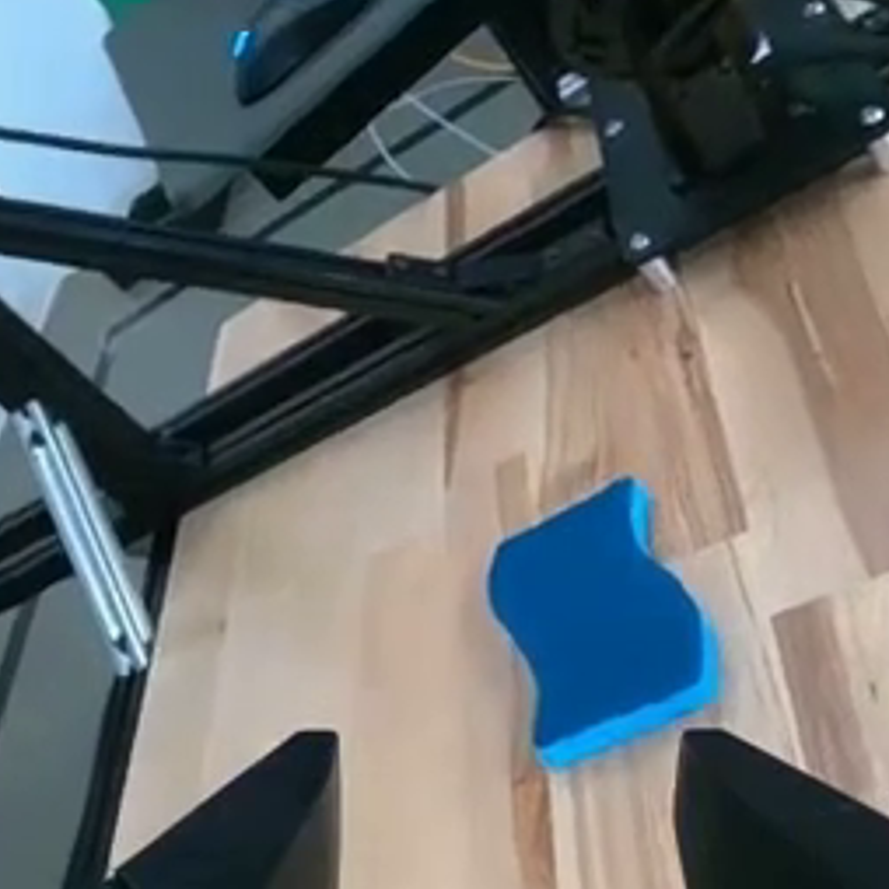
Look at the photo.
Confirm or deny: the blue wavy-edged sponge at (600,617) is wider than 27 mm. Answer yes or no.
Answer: yes
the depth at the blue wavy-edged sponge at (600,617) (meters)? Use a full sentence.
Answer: Seen from the camera, the blue wavy-edged sponge at (600,617) lies at a depth of 0.412 m.
